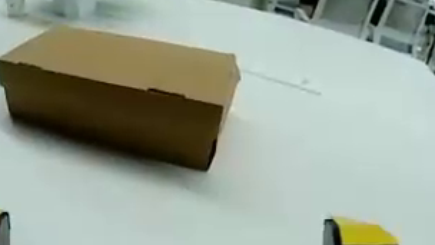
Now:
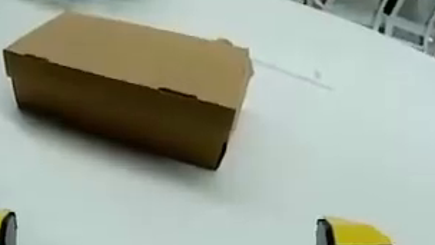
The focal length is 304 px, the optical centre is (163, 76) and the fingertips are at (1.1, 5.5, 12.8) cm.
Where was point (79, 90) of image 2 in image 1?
[70, 97]
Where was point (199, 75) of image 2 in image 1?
[187, 76]
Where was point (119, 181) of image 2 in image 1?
[111, 184]
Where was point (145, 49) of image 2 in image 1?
[134, 56]
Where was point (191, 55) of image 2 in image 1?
[179, 60]
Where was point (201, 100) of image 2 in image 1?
[189, 99]
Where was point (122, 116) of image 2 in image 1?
[113, 121]
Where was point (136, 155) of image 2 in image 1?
[128, 159]
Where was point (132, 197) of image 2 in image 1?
[124, 199]
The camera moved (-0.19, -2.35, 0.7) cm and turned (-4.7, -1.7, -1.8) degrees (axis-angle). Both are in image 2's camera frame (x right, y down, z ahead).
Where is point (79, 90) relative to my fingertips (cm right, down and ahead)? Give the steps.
In image 1: (70, 97)
Lens distortion: small
With the camera's turn undone = (70, 97) rotated by (4.7, 1.7, 1.8) degrees = (80, 69)
Disparity in y = 69 - 90 = -21 px
Pixels from centre = 69 - 76 = -7 px
Depth = (focal length × move down - pixels from centre × move ahead) / disparity = (304 × (-2.35) - (-7) × 0.7) / (-21) = (-714.4 - (-4.9)) / (-21) = -709.5 / (-21) = 33.8 cm
Right of the camera ≈ -9.7 cm
Down from the camera ≈ 1.7 cm
Offset = (right, down, depth) - fingertips = (-9.7, 1.7, 33.8) - (1.1, 5.5, 12.8) = (-10.8, -3.8, 21.0) cm
Would the fingertips close on that exact spot? no
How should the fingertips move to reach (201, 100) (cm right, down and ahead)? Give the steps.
In image 1: (189, 99)
Lens distortion: small
With the camera's turn undone = (189, 99) rotated by (4.7, 1.7, 1.8) degrees = (198, 75)
Disparity in y = 75 - 100 = -25 px
Pixels from centre = 75 - 76 = -1 px
Depth = (focal length × move down - pixels from centre × move ahead) / disparity = (304 × (-2.35) - (-1) × 0.7) / (-25) = (-714.4 - (-0.7)) / (-25) = -713.7 / (-25) = 28.5 cm
Right of the camera = (x - centre x) × depth / focal length = (201 - 163) × 28.5 / 304 = 3.6 cm
Down from the camera = (y - centre y) × depth / focal length = (100 - 76) × 28.5 / 304 = 2.2 cm
Offset = (right, down, depth) - fingertips = (3.6, 2.2, 28.5) - (1.1, 5.5, 12.8) = (2.5, -3.3, 15.7) cm
Would the fingertips close on that exact spot? no
